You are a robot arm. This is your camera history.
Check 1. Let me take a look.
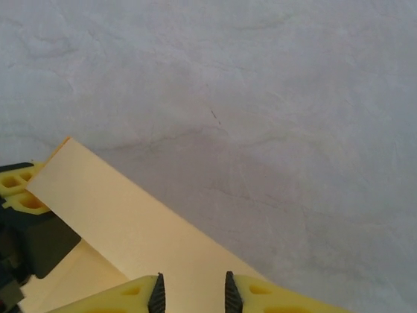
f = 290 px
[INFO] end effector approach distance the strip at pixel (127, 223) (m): 0.063
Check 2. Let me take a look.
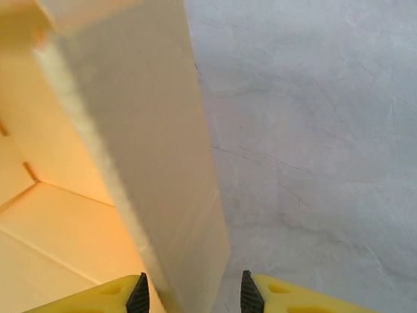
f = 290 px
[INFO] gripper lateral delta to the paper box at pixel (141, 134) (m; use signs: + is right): -0.013
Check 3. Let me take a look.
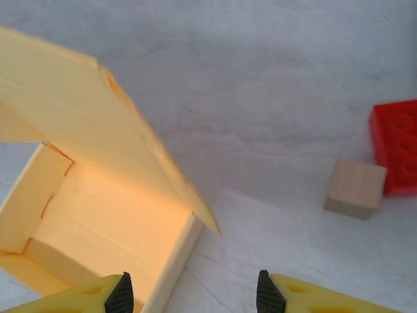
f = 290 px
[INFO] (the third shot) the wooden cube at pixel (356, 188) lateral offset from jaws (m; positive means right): +0.105
